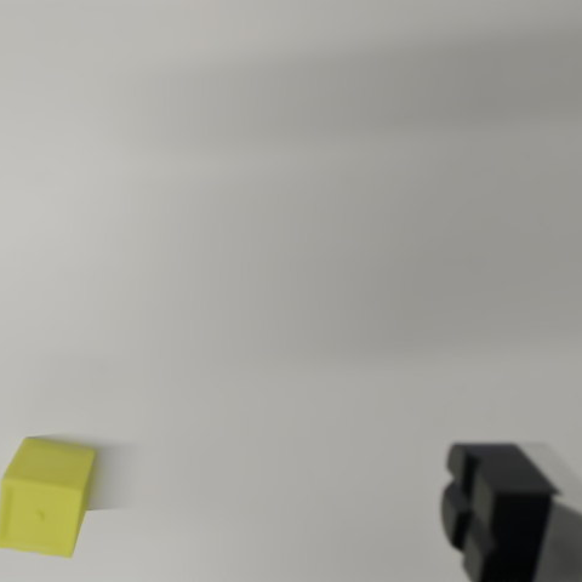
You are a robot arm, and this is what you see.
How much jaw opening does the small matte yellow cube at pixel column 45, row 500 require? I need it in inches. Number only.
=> 2.3
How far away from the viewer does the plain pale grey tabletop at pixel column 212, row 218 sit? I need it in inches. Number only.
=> 16.5
